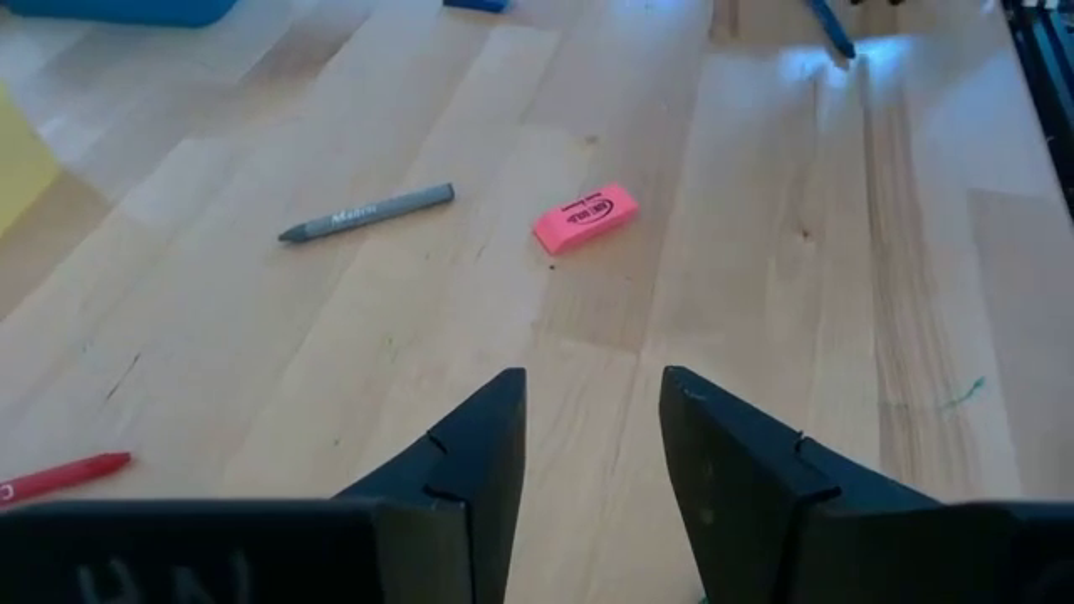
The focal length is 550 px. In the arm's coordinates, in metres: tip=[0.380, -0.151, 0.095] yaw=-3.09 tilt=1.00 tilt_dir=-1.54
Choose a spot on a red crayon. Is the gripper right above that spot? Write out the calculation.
Red crayon: pixel (59, 479)
Spot straight below the gripper: (565, 539)
Error right in the image ~ -0.191 m
Error up in the image ~ 0.021 m
Image right, in the arm's axes = (cos(yaw), sin(yaw)) = (cos(-3.09), sin(-3.09)) = (-0.999, -0.052)
Image up, in the arm's axes = (-sin(yaw), cos(yaw)) = (0.052, -0.999)
Move = error right * image right + error up * image up = -0.191 * (-0.999, -0.052) + 0.021 * (0.052, -0.999) = (0.192, -0.011) m
Goal = tip + move = (0.380, -0.151) + (0.192, -0.011) = (0.572, -0.162) m
Length of the move = sqrt(0.192**2 + (-0.011)**2) = 0.192 m
Lined up (within 0.02 m)? 0.192 >= 0.02, so no
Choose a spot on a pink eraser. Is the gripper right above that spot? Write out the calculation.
Pink eraser: pixel (584, 218)
Spot straight below the gripper: (565, 539)
Error right in the image ~ 0.012 m
Error up in the image ~ 0.145 m
Image right, in the arm's axes = (cos(yaw), sin(yaw)) = (cos(-3.09), sin(-3.09)) = (-0.999, -0.052)
Image up, in the arm's axes = (-sin(yaw), cos(yaw)) = (0.052, -0.999)
Move = error right * image right + error up * image up = 0.012 * (-0.999, -0.052) + 0.145 * (0.052, -0.999) = (-0.004, -0.145) m
Goal = tip + move = (0.380, -0.151) + (-0.004, -0.145) = (0.376, -0.296) m
Length of the move = sqrt((-0.004)**2 + (-0.145)**2) = 0.145 m
Lined up (within 0.02 m)? 0.145 >= 0.02, so no
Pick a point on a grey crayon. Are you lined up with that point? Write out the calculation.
Grey crayon: pixel (366, 212)
Spot straight below the gripper: (565, 539)
Error right in the image ~ -0.097 m
Error up in the image ~ 0.153 m
Image right, in the arm's axes = (cos(yaw), sin(yaw)) = (cos(-3.09), sin(-3.09)) = (-0.999, -0.052)
Image up, in the arm's axes = (-sin(yaw), cos(yaw)) = (0.052, -0.999)
Move = error right * image right + error up * image up = -0.097 * (-0.999, -0.052) + 0.153 * (0.052, -0.999) = (0.105, -0.148) m
Goal = tip + move = (0.380, -0.151) + (0.105, -0.148) = (0.485, -0.299) m
Length of the move = sqrt(0.105**2 + (-0.148)**2) = 0.181 m
Lined up (within 0.02 m)? 0.181 >= 0.02, so no
